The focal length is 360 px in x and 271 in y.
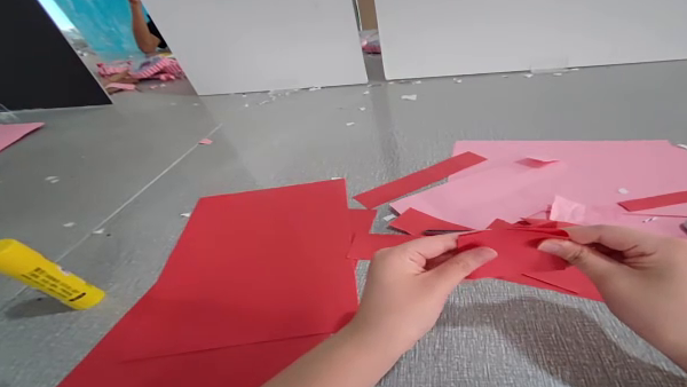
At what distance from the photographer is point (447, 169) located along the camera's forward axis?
1.663 feet

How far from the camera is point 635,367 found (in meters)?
0.219

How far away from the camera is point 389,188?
48.9 centimetres

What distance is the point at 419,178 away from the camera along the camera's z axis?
1.630 ft

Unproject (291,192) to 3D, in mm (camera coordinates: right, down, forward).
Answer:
(-69, -1, 520)

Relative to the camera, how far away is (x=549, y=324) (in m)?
0.262

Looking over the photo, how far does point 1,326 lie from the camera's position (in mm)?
392

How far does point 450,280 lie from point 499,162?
0.348 m

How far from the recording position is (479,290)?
30.6 centimetres

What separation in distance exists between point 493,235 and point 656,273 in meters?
0.092

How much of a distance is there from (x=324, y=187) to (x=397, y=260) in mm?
310

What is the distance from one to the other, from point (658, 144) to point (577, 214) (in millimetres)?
242

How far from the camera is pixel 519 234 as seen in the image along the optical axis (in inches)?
8.68

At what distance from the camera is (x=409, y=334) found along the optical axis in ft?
0.657

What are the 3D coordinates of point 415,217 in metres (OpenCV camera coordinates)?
(0.086, 0.038, 0.414)

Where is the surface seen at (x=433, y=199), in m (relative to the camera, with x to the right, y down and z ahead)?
(0.115, 0.009, 0.441)

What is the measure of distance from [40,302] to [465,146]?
1.931ft
